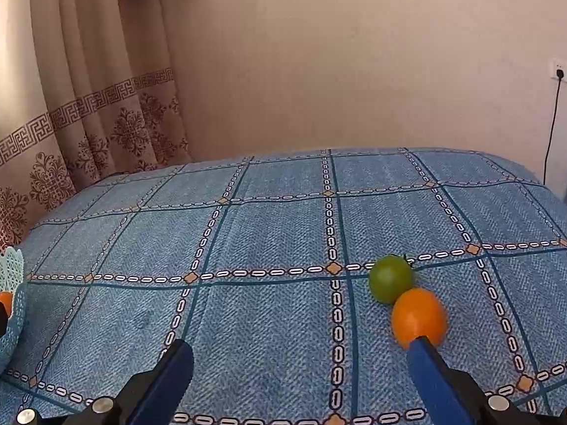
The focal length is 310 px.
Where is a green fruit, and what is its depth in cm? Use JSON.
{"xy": [390, 278], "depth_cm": 20.4}
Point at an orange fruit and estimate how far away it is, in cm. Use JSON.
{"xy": [418, 318], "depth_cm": 17.3}
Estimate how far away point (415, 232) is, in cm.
27.1
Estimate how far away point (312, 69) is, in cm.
87.7
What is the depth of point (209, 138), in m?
1.046
